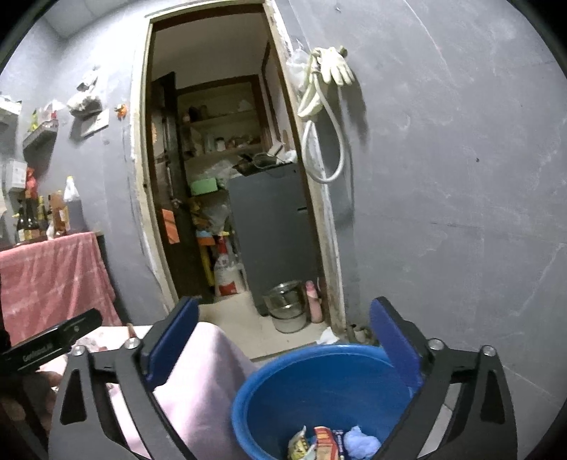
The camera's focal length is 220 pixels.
From the look of it, point (257,210) is 121 centimetres from the camera.
Between point (300,124) and point (218,163), the lens is nearest to point (300,124).
Between point (212,355) and point (406,279), the object deeper in the scene is point (406,279).
From the look of it, point (362,362) is 32 centimetres from the camera.
Measured point to point, point (212,355) and point (406,279) are 60 centimetres apart.
The straight-line distance between point (300,124) and point (362,362) is 87 centimetres.
The range from the camera to point (287,194) is 124 centimetres.
